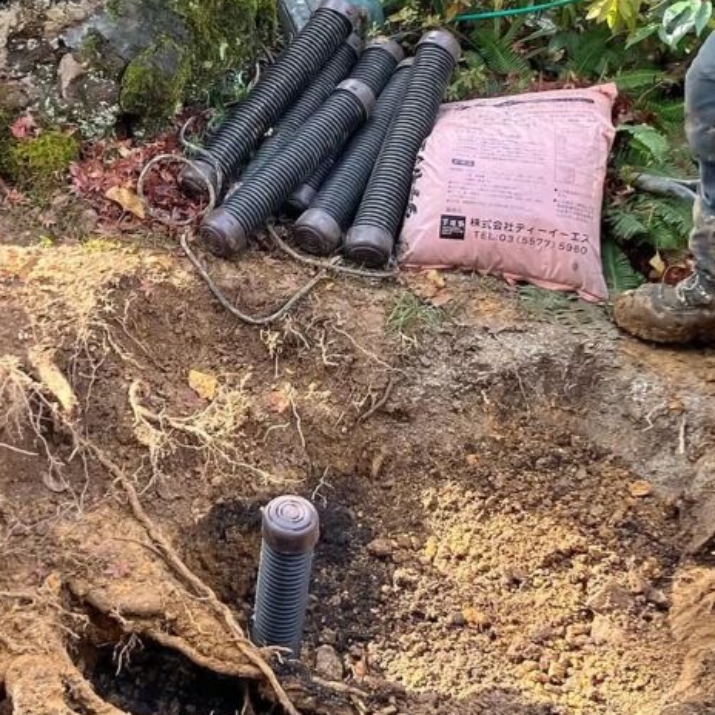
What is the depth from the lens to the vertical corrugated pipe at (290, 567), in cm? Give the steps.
Opposite edges: (294, 495), (279, 650)
True size across the view ≈ 36.1 cm
Size in the image = √((294 - 279)² + (650 - 495)²) = 156 px
Focal length ≈ 1200 px
Depth = focal length · true size / size in the image = 1200 · 36.1 / 156 = 277.7 cm
